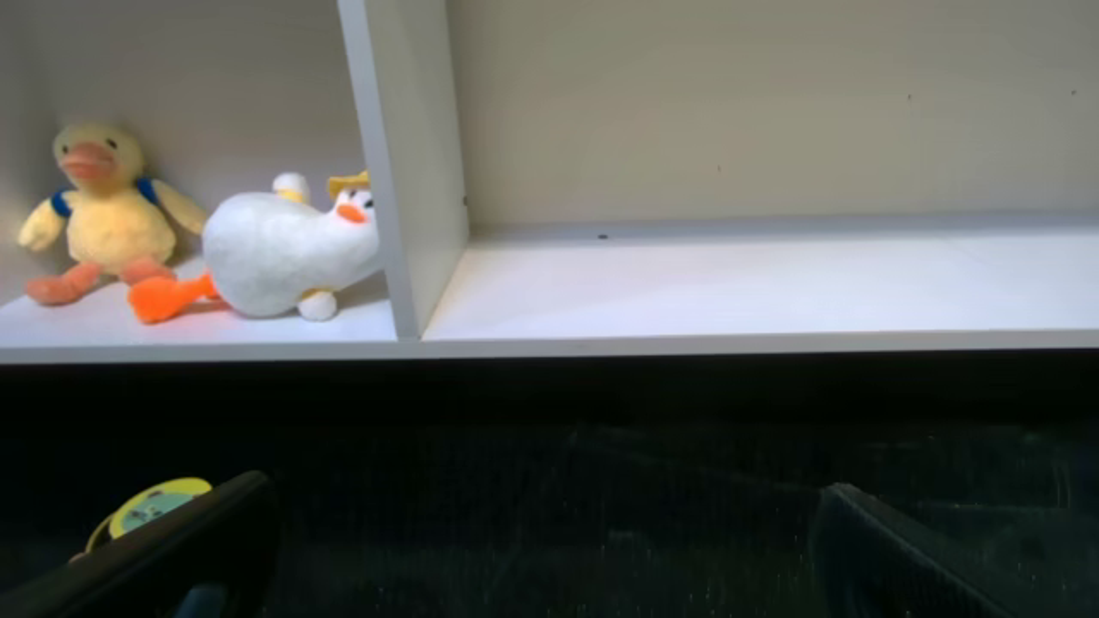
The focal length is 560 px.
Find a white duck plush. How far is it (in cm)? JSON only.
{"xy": [284, 249], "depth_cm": 32.3}
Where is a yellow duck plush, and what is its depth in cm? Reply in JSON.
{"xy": [91, 212], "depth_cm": 39.6}
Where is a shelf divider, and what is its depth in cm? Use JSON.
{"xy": [404, 172], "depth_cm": 30.5}
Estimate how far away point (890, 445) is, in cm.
32.7
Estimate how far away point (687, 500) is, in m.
0.306
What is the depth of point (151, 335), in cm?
32.4
